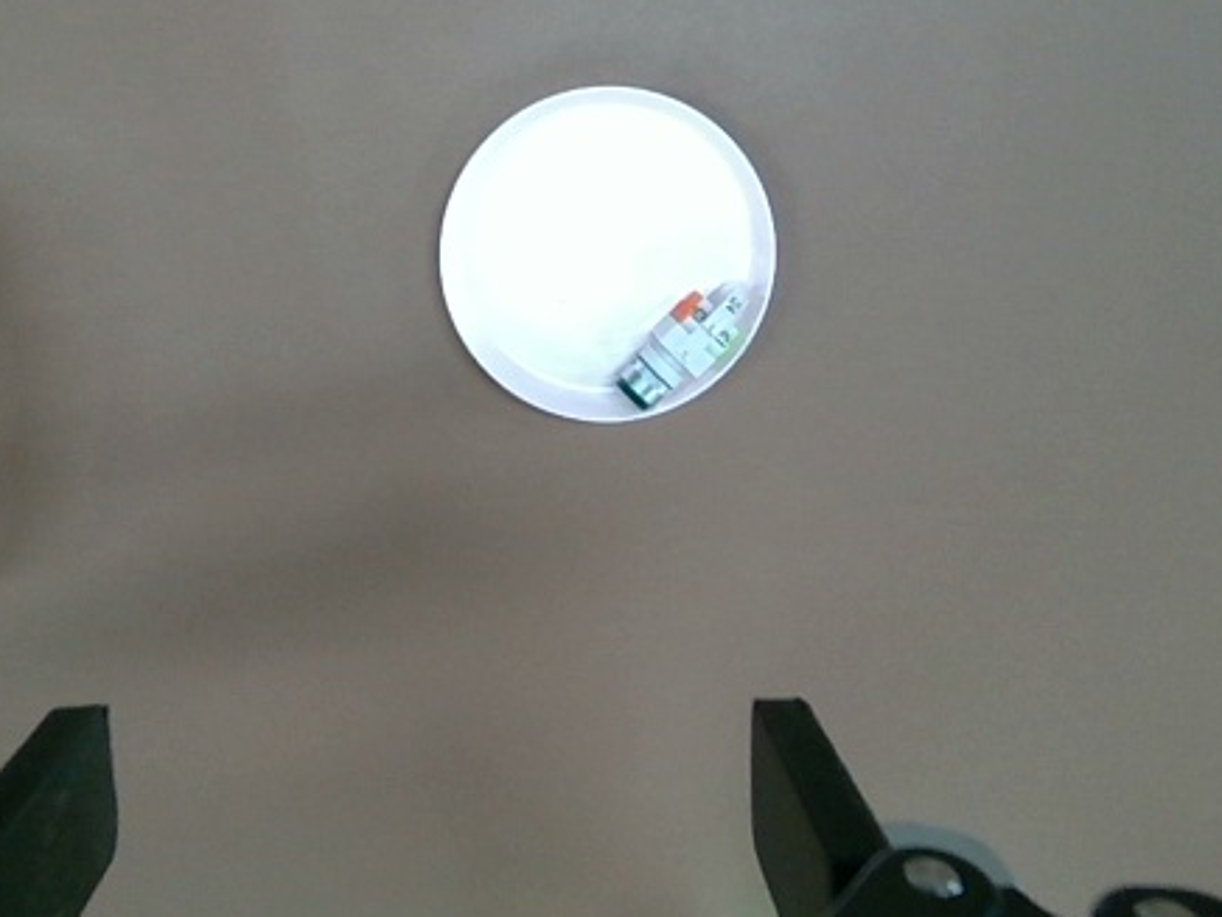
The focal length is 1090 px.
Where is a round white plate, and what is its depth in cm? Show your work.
Position in the image: (570, 228)
Opposite edges: (438, 255), (774, 255)
Size in the image = 774 - 438 = 336 px
Real size ≈ 18.7 cm
Depth = focal length * real size / size in the image = 1090 * 18.7 / 336 = 60.7 cm
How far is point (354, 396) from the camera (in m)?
0.630
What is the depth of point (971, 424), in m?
0.625
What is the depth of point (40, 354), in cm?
63.1
